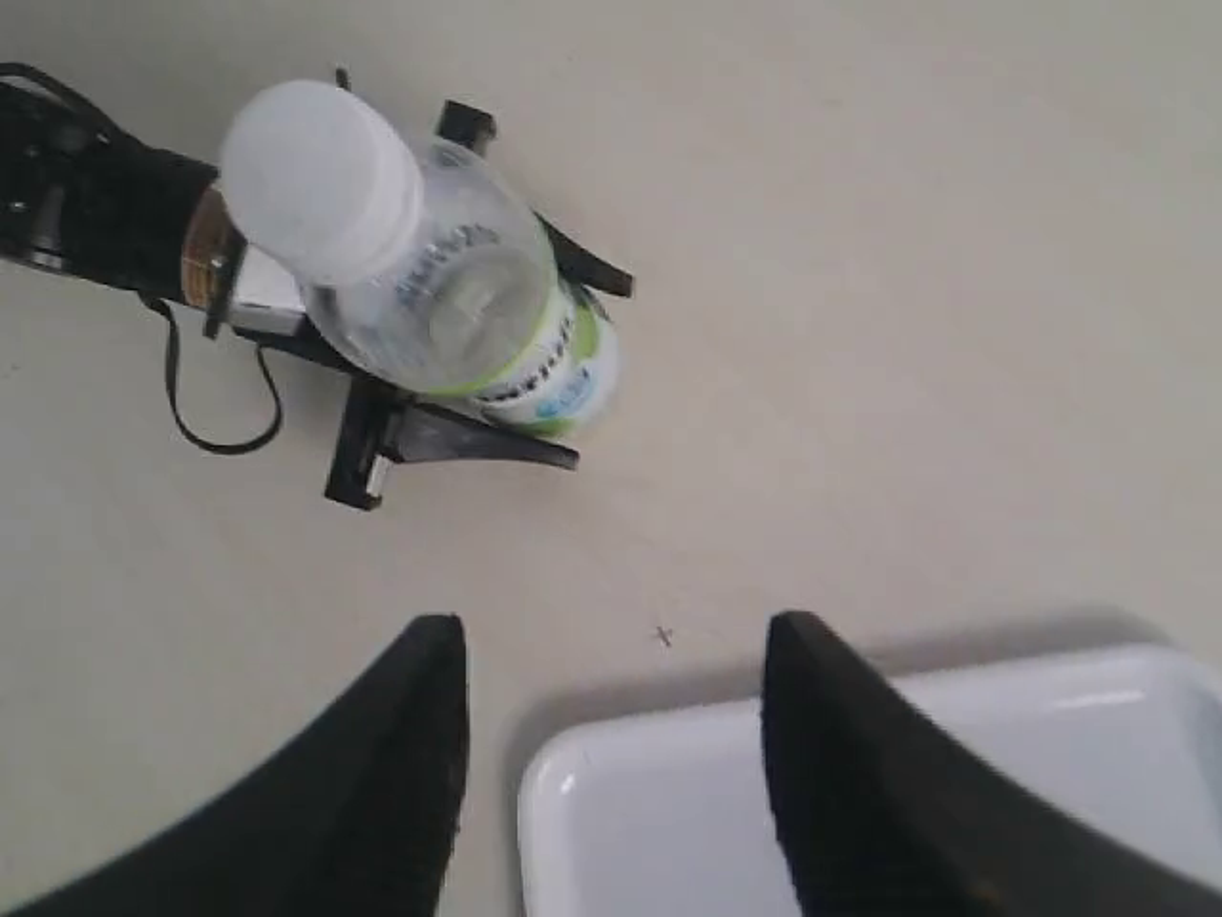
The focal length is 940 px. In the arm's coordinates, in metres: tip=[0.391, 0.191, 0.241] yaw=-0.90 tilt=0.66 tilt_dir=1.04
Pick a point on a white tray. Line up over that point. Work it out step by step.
White tray: at (659, 828)
Going straight down, the gripper lands at: (778, 677)
Offset right in the picture ≈ -0.046 m
Offset up in the picture ≈ -0.056 m
Picture right, in the arm's axes = (cos(yaw), sin(yaw)) = (cos(-0.90), sin(-0.90)) = (0.622, -0.783)
Picture up, in the arm's axes = (-sin(yaw), cos(yaw)) = (0.783, 0.622)
Move = offset right · picture right + offset up · picture up = -0.046 · (0.622, -0.783) + (-0.056) · (0.783, 0.622) = (-0.072, 0.001) m
Target = tip + move = (0.391, 0.191) + (-0.072, 0.001) = (0.319, 0.192) m
Distance to move = √((-0.072)² + 0.001²) = 0.072 m
Lined up to begin with (within 0.02 m)? 0.072 ≥ 0.02, so no
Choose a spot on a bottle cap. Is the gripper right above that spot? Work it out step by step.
Bottle cap: at (319, 176)
Going straight down, the gripper lands at: (778, 677)
Offset right in the picture ≈ -0.077 m
Offset up in the picture ≈ 0.104 m
Picture right, in the arm's axes = (cos(yaw), sin(yaw)) = (cos(-0.90), sin(-0.90)) = (0.622, -0.783)
Picture up, in the arm's axes = (-sin(yaw), cos(yaw)) = (0.783, 0.622)
Move = offset right · picture right + offset up · picture up = -0.077 · (0.622, -0.783) + 0.104 · (0.783, 0.622) = (0.034, 0.125) m
Target = tip + move = (0.391, 0.191) + (0.034, 0.125) = (0.425, 0.316) m
Distance to move = √(0.034² + 0.125²) = 0.130 m
Lined up (within 0.02 m)? 0.130 ≥ 0.02, so no
